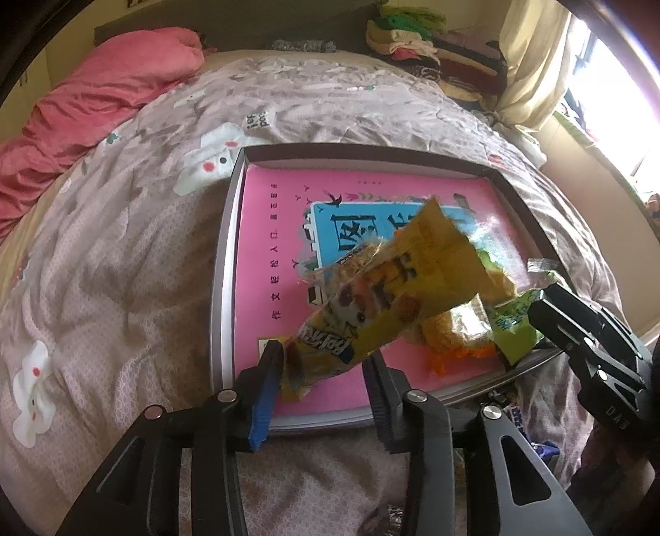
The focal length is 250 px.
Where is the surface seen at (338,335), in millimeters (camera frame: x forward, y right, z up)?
(95, 5, -20)

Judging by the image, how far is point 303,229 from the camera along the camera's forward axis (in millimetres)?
192

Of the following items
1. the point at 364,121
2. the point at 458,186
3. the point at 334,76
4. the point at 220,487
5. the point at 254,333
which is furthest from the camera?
the point at 334,76

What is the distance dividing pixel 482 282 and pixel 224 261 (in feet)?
0.449

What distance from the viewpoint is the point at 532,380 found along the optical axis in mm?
148

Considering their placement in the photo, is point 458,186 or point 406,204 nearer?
point 406,204

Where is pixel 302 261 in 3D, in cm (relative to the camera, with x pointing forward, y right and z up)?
(17.7, -1.6, 1.5)

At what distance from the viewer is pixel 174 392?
11.3 centimetres

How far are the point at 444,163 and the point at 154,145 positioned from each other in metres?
0.373

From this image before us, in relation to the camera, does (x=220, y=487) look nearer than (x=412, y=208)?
Yes

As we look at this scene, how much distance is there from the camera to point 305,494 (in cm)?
9.8

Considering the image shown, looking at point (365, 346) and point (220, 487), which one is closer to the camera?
point (220, 487)

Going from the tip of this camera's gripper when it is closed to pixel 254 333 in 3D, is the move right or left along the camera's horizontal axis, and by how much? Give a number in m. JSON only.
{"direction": "left", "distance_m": 0.041}

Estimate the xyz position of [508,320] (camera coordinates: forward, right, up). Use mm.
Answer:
(139, 124, -26)

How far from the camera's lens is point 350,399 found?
0.130m

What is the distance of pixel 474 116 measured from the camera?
0.564m

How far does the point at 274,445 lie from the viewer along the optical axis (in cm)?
10.9

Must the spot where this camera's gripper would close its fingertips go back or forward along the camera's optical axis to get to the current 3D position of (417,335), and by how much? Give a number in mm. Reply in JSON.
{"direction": "forward", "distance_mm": 24}

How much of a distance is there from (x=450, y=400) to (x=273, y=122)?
1.216ft

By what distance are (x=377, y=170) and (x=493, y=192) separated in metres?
0.151

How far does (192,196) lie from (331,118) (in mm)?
260

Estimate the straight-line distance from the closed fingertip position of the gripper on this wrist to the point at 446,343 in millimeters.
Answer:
70

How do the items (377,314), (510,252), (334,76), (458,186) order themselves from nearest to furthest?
1. (377,314)
2. (510,252)
3. (458,186)
4. (334,76)

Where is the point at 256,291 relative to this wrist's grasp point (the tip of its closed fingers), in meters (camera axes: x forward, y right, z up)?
(0.030, -0.044, 0.029)

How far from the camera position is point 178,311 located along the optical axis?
0.460 ft

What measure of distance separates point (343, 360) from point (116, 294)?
0.176m

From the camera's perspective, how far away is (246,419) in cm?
6.8
